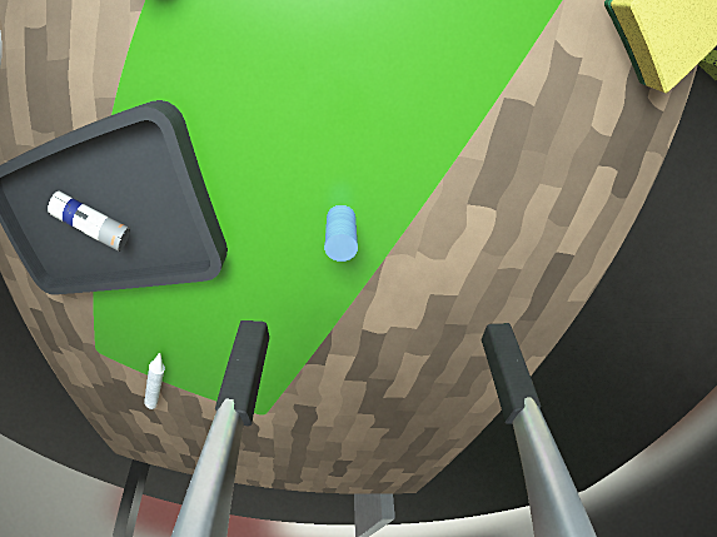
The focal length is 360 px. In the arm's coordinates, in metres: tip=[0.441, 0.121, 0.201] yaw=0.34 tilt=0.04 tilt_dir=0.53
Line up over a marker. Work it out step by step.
Marker: pixel (154, 382)
Going straight down, the gripper lands at: (362, 184)
Gap right in the picture ≈ -0.202 m
Gap up in the picture ≈ -0.205 m
Picture right, in the arm's axes = (cos(yaw), sin(yaw)) = (cos(0.34), sin(0.34)) = (0.943, 0.333)
Picture up, in the arm's axes = (-sin(yaw), cos(yaw)) = (-0.333, 0.943)
Move = gap right × picture right + gap up × picture up = -0.202 × (0.943, 0.333) + (-0.205) × (-0.333, 0.943) = (-0.122, -0.261) m
Goal = tip + move = (0.441, 0.121) + (-0.122, -0.261) = (0.319, -0.140) m
Distance to move = √((-0.122)² + (-0.261)²) = 0.288 m
Lined up already (within 0.02 m)? 0.288 ≥ 0.02, so no
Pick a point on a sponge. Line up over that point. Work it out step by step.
Sponge: pixel (670, 16)
Going straight down, the gripper lands at: (362, 184)
Gap right in the picture ≈ 0.175 m
Gap up in the picture ≈ 0.134 m
Picture right, in the arm's axes = (cos(yaw), sin(yaw)) = (cos(0.34), sin(0.34)) = (0.943, 0.333)
Picture up, in the arm's axes = (-sin(yaw), cos(yaw)) = (-0.333, 0.943)
Move = gap right × picture right + gap up × picture up = 0.175 × (0.943, 0.333) + 0.134 × (-0.333, 0.943) = (0.120, 0.185) m
Goal = tip + move = (0.441, 0.121) + (0.120, 0.185) = (0.561, 0.306) m
Distance to move = √(0.120² + 0.185²) = 0.221 m
Lined up already (within 0.02 m)? 0.221 ≥ 0.02, so no
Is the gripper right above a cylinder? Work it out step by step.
Cylinder: pixel (340, 233)
Going straight down, the gripper lands at: (362, 184)
Gap right in the picture ≈ -0.013 m
Gap up in the picture ≈ -0.015 m
Picture right, in the arm's axes = (cos(yaw), sin(yaw)) = (cos(0.34), sin(0.34)) = (0.943, 0.333)
Picture up, in the arm's axes = (-sin(yaw), cos(yaw)) = (-0.333, 0.943)
Move = gap right × picture right + gap up × picture up = -0.013 × (0.943, 0.333) + (-0.015) × (-0.333, 0.943) = (-0.007, -0.018) m
Goal = tip + move = (0.441, 0.121) + (-0.007, -0.018) = (0.434, 0.103) m
Distance to move = √((-0.007)² + (-0.018)²) = 0.019 m
Lined up (within 0.02 m)? 0.019 < 0.02, so yes
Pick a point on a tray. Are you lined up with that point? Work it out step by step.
Tray: pixel (119, 192)
Going straight down, the gripper lands at: (362, 184)
Gap right in the picture ≈ -0.163 m
Gap up in the picture ≈ -0.002 m
Picture right, in the arm's axes = (cos(yaw), sin(yaw)) = (cos(0.34), sin(0.34)) = (0.943, 0.333)
Picture up, in the arm's axes = (-sin(yaw), cos(yaw)) = (-0.333, 0.943)
Move = gap right × picture right + gap up × picture up = -0.163 × (0.943, 0.333) + (-0.002) × (-0.333, 0.943) = (-0.153, -0.056) m
Goal = tip + move = (0.441, 0.121) + (-0.153, -0.056) = (0.288, 0.065) m
Distance to move = √((-0.153)² + (-0.056)²) = 0.163 m
Lined up (within 0.02 m)? 0.163 ≥ 0.02, so no
